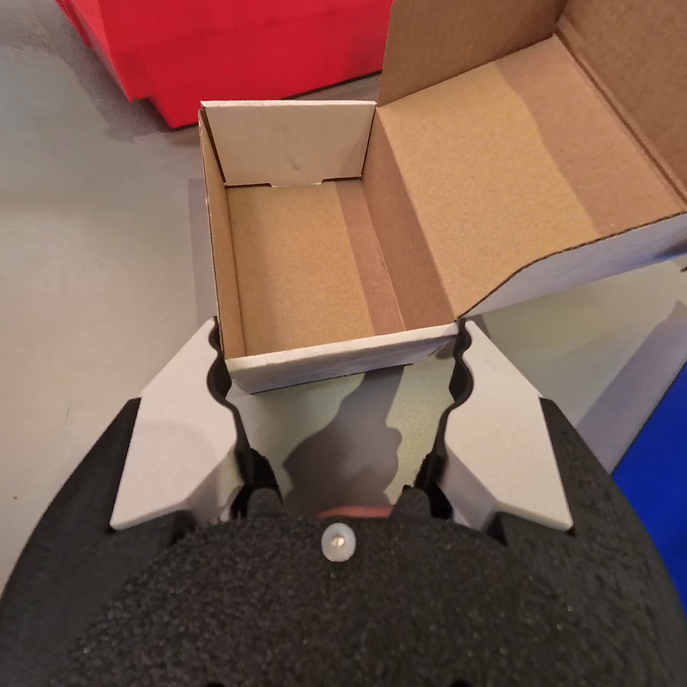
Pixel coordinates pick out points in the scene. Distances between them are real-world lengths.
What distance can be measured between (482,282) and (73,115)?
0.987ft

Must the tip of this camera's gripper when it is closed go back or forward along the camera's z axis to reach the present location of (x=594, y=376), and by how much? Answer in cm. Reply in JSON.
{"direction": "forward", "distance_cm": 4.7}

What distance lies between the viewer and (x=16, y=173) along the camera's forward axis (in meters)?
0.184

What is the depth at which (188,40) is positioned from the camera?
0.573 ft

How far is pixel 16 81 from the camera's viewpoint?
0.210 metres

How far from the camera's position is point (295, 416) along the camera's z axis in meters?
0.160

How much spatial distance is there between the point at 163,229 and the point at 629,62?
25.7 centimetres

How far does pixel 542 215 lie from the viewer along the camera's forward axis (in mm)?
135

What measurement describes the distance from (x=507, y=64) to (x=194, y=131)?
21.4 centimetres

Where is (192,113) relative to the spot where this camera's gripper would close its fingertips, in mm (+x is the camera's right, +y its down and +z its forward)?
(-110, -153, 59)

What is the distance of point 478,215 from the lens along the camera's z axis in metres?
0.143

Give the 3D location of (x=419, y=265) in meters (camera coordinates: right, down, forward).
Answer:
(0.041, -0.042, 0.156)

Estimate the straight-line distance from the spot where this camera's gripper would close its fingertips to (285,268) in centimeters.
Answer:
6.3

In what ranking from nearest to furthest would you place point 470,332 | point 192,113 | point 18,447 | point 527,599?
1. point 527,599
2. point 470,332
3. point 18,447
4. point 192,113

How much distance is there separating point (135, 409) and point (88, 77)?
298 millimetres

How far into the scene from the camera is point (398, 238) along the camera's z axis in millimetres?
175

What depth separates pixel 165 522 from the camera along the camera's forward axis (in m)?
0.056

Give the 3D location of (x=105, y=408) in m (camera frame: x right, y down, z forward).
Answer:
(-0.121, 0.033, 0.147)

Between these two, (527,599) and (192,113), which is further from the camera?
(192,113)

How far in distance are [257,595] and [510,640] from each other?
0.036 metres

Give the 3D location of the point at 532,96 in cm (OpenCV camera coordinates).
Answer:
(10.0, -13.0, 15.2)

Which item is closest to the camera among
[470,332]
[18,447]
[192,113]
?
[470,332]

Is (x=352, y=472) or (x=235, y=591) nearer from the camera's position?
(x=235, y=591)

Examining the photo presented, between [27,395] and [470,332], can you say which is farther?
[27,395]

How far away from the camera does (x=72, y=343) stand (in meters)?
0.155

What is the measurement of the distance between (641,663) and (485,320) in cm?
18.2

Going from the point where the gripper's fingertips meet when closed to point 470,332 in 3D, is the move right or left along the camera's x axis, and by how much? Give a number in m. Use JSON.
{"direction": "right", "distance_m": 0.051}
